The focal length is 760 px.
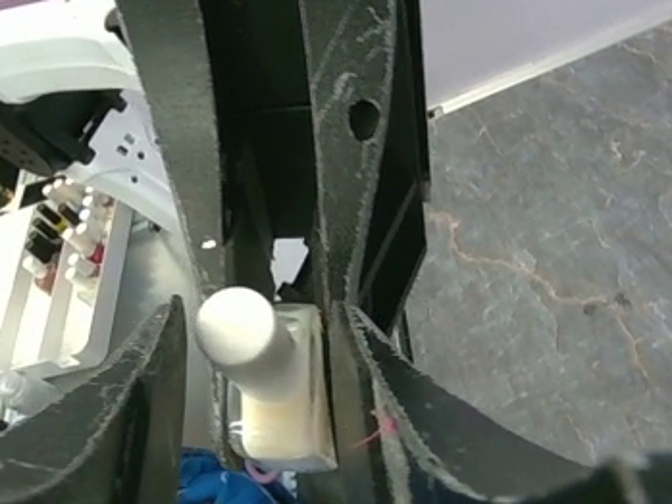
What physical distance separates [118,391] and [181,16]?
10.3 cm

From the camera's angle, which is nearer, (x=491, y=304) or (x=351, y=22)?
(x=351, y=22)

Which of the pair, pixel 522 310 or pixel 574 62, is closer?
pixel 522 310

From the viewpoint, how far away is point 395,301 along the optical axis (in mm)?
212

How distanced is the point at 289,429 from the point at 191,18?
3.80 inches

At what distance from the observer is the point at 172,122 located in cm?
18.0

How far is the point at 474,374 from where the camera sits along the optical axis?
0.67 metres

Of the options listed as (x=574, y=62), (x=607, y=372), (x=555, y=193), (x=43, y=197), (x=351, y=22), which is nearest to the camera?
(x=351, y=22)

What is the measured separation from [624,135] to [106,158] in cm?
48.3

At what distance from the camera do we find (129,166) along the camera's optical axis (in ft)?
1.71

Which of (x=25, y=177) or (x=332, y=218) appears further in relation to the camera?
(x=25, y=177)

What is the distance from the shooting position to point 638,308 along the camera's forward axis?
636mm

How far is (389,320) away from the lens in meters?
0.21

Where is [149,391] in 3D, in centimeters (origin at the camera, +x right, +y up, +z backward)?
(-2.5, -1.9, -10.1)

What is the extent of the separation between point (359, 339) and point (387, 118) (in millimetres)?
69

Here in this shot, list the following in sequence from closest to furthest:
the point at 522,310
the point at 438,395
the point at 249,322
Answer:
1. the point at 438,395
2. the point at 249,322
3. the point at 522,310

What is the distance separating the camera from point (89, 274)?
0.91 meters

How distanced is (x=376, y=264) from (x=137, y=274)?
793 millimetres

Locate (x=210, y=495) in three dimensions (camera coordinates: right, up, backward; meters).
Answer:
(-0.108, -0.208, -0.646)

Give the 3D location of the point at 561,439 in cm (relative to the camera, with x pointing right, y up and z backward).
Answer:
(17.4, -14.5, -60.9)

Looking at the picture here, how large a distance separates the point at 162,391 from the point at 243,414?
2.61 inches

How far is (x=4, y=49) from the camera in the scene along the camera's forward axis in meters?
0.40

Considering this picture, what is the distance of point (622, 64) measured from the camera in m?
0.77
